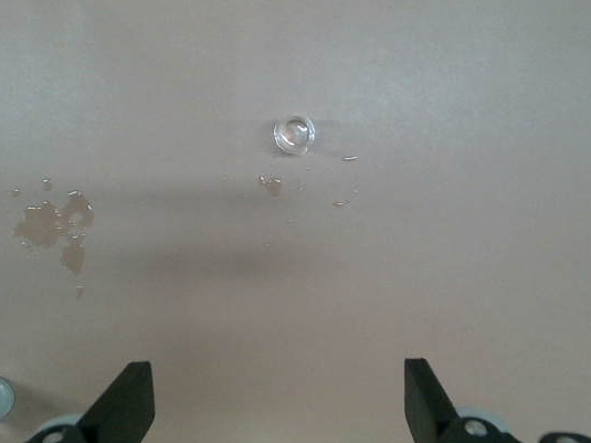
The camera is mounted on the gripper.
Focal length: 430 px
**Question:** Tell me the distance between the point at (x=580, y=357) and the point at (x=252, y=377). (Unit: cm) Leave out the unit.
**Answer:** 50.6

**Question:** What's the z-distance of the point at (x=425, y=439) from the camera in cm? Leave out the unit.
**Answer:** 13.1

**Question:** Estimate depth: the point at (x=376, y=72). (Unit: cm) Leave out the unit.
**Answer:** 57.3

